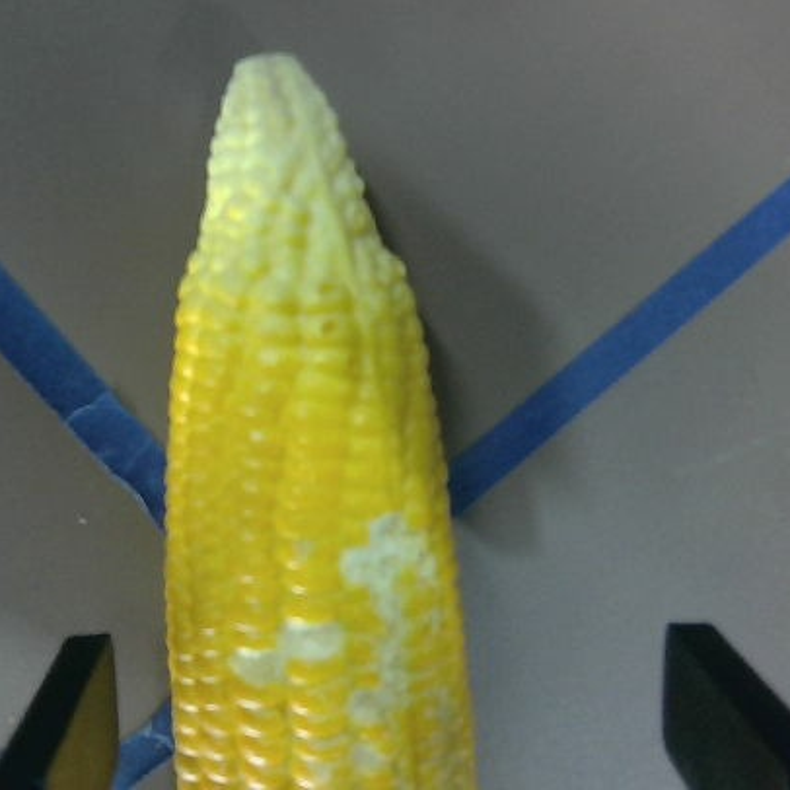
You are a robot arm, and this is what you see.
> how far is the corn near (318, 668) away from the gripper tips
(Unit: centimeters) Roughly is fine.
4
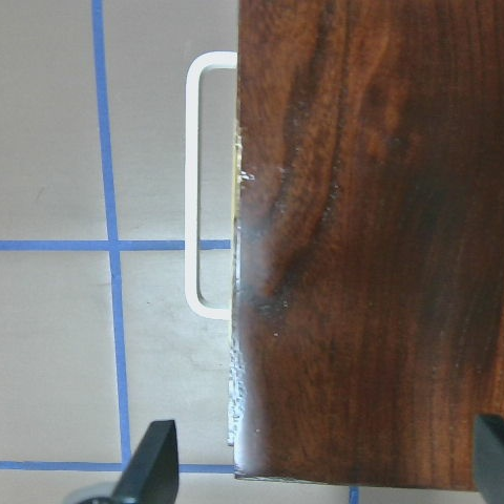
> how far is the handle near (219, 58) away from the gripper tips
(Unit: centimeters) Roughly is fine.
22
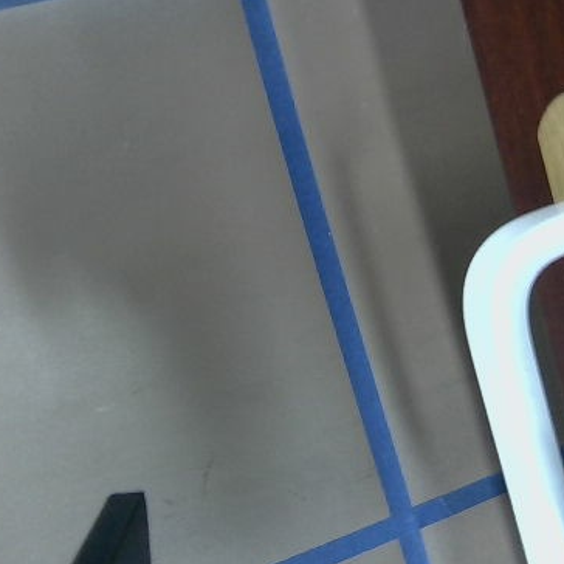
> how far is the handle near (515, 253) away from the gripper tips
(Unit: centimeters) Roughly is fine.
7
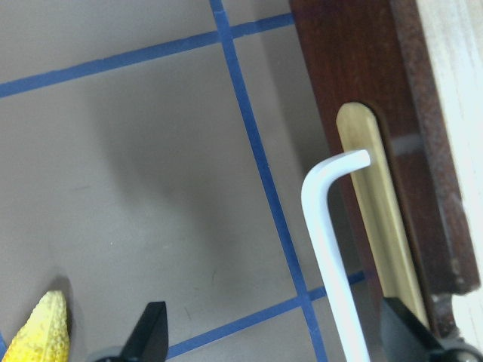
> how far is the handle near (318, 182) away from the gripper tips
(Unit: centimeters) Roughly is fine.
6
